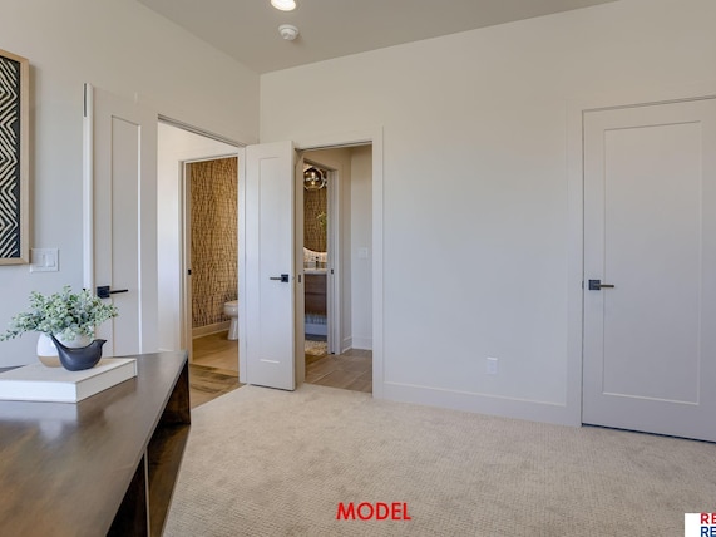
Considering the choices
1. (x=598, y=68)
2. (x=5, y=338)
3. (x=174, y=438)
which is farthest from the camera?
(x=598, y=68)

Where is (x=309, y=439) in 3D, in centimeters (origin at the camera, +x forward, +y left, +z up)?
(243, 29, -104)

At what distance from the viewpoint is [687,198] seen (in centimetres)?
231

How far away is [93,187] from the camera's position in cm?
225

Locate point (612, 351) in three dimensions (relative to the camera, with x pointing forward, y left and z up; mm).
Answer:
(2504, -1644, -538)

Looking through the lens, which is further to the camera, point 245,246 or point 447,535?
point 245,246

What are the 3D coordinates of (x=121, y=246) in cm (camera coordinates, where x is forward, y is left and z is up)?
(241, 140, 13)

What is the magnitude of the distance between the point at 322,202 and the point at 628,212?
13.3ft

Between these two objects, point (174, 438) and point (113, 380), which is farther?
point (174, 438)

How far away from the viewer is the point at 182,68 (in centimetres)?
288

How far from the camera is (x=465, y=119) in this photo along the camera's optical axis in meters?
2.82

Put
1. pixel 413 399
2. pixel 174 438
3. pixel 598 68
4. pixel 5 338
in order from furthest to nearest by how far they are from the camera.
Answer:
1. pixel 413 399
2. pixel 598 68
3. pixel 174 438
4. pixel 5 338

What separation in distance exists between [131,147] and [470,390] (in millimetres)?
2749

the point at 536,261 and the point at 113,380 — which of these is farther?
the point at 536,261

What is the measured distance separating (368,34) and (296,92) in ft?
2.74

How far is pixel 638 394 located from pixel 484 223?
1.46 m

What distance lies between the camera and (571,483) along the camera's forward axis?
1.91 meters

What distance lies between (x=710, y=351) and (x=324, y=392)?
263cm

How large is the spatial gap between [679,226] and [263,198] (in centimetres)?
298

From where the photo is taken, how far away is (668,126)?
234cm

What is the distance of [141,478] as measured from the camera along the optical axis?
0.90m

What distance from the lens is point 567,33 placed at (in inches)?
100

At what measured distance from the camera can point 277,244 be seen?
11.1ft
